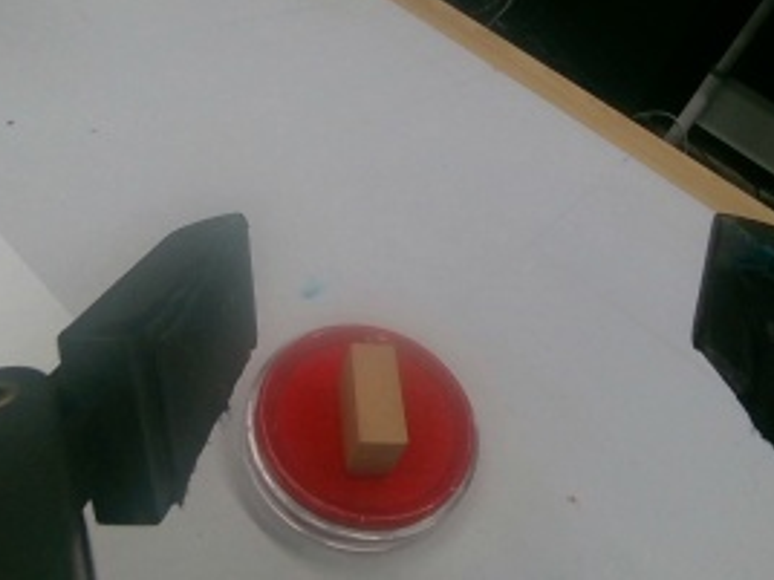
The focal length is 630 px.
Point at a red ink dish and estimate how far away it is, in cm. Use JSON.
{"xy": [362, 515], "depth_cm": 18.7}
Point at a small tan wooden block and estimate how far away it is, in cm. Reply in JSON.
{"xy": [371, 385], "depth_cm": 19.4}
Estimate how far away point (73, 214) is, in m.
0.253
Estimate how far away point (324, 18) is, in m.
0.445
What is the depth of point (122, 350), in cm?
6.3
